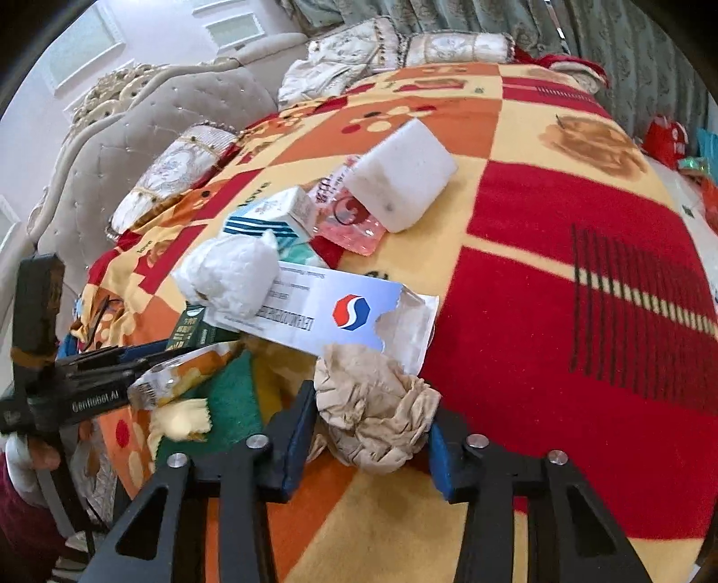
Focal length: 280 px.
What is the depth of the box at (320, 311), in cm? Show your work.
Real size ≈ 4.5 cm
Opposite edges: (313, 354), (329, 269)
Size in the image = √((329 - 313)² + (354 - 269)²) = 86 px
Distance = focal length × real size / size in the image = 280 × 4.5 / 86 = 14.7 cm
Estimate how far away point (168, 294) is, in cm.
27.6
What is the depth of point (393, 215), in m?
0.177
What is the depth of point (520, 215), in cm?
16.8
